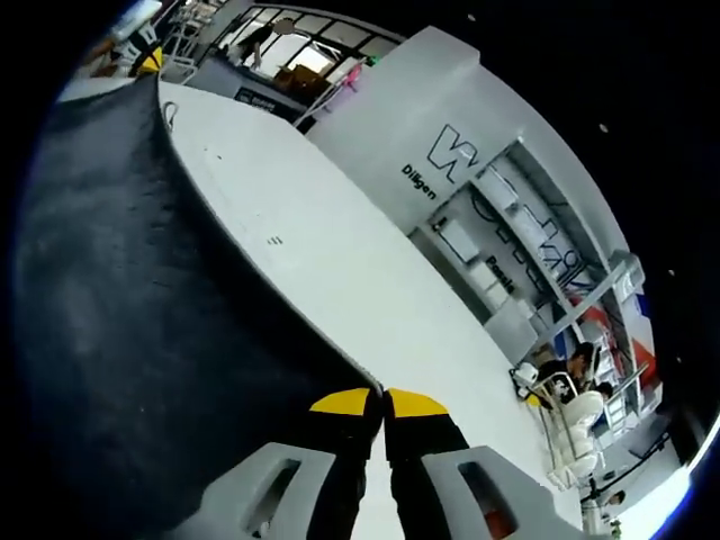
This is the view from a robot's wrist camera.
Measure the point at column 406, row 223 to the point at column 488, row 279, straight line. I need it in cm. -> 102 cm
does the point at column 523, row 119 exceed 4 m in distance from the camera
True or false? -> False
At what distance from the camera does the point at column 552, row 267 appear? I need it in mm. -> 2067 mm
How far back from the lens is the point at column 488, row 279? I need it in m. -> 1.98 m
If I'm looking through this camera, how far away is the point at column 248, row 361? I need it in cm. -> 14 cm
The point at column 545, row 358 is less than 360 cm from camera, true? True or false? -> True
